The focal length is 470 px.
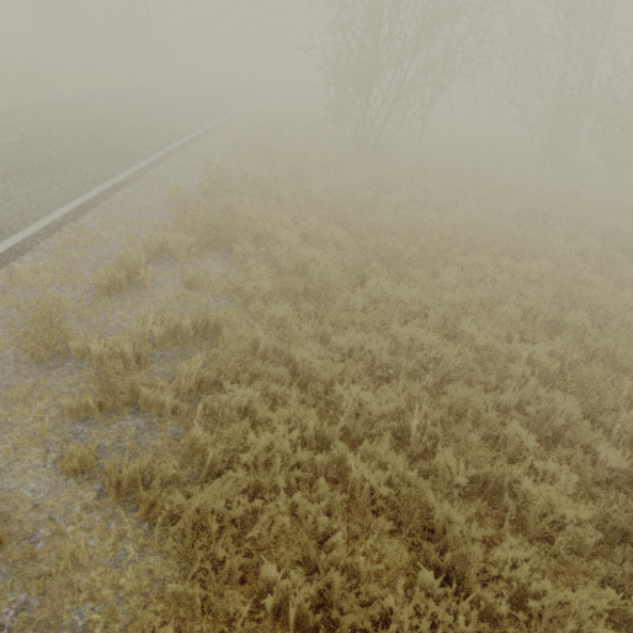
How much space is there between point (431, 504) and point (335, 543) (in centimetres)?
92

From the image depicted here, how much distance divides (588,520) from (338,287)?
4.55 meters

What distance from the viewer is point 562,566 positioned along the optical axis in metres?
4.04

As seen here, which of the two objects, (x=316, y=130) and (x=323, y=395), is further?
(x=316, y=130)

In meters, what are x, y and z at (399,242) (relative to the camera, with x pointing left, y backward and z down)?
(-1.62, -9.78, -1.42)

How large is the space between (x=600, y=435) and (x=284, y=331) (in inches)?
151

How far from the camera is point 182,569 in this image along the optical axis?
130 inches

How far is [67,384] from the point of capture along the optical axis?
4730 millimetres

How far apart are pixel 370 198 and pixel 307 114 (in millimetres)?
17198

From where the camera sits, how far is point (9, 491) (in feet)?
11.3

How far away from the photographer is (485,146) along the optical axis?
27.3 meters

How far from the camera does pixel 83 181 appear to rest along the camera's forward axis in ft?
35.0

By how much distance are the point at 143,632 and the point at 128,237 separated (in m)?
7.14

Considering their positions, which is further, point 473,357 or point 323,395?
point 473,357

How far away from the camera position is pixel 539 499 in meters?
4.09

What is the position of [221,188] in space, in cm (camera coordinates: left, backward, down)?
(231, -1148, -301)

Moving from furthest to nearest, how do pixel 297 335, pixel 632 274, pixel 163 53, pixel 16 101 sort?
1. pixel 163 53
2. pixel 16 101
3. pixel 632 274
4. pixel 297 335

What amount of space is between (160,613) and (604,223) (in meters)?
14.6

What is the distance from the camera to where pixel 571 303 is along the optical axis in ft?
27.7

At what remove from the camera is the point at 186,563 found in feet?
11.0

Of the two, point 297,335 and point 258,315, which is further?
point 258,315

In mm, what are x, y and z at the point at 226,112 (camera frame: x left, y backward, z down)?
(4682, -24721, -10133)

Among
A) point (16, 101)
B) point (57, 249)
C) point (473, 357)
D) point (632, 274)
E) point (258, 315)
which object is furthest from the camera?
point (16, 101)
